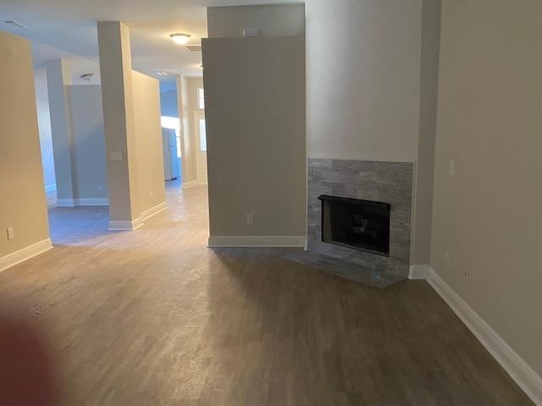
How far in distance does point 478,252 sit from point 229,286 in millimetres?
2192

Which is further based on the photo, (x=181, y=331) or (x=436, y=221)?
(x=436, y=221)

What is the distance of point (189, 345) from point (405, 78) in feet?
9.71

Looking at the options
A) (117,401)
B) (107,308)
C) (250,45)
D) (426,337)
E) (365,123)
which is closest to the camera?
(117,401)

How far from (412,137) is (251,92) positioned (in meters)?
2.21

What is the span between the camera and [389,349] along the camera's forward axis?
2697 millimetres

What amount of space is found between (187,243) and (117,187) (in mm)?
1725

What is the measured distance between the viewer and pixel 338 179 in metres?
4.68

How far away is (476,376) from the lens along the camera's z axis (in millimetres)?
2363

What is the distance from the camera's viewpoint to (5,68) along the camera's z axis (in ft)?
15.3

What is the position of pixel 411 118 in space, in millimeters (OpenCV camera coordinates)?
(1298, -780, 3803)

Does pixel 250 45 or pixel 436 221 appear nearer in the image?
pixel 436 221

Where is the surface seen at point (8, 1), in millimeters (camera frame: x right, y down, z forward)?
(-3238, -2495, 5074)

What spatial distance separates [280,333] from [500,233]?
5.23 feet

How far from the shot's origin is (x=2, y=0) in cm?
505

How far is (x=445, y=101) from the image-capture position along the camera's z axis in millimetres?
3482

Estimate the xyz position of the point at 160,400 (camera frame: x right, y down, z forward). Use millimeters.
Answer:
(-593, 1061, 2203)

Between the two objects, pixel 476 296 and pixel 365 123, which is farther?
pixel 365 123

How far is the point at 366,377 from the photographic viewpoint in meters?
2.38

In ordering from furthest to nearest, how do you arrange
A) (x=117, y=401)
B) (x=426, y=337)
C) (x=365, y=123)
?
(x=365, y=123)
(x=426, y=337)
(x=117, y=401)

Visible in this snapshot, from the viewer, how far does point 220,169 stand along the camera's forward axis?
534cm

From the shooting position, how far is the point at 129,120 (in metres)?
6.43

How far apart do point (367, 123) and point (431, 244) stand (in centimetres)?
137
